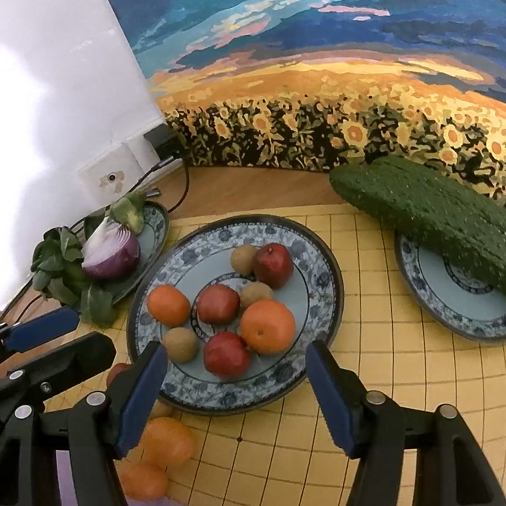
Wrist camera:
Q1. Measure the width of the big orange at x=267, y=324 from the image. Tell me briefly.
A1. Around 34mm across.

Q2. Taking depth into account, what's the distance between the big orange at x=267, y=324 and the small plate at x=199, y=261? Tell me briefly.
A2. About 117mm.

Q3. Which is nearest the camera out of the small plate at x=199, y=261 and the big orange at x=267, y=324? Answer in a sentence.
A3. That would be the big orange.

